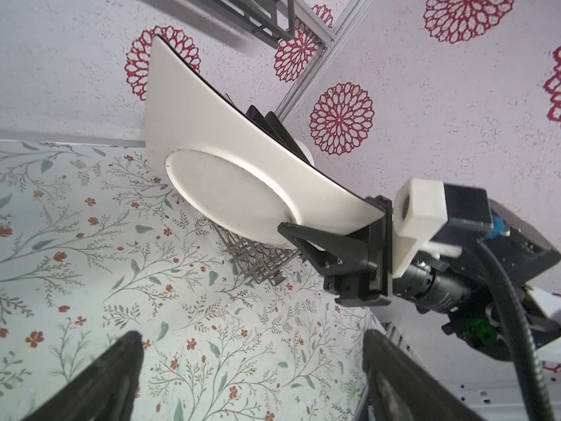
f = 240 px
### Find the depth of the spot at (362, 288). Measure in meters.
0.232

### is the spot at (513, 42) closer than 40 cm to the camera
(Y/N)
N

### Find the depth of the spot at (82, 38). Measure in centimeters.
36.6

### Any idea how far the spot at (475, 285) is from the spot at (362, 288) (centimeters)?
12.7

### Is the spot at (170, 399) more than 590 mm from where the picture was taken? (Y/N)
N

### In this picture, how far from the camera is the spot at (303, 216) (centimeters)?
21.9

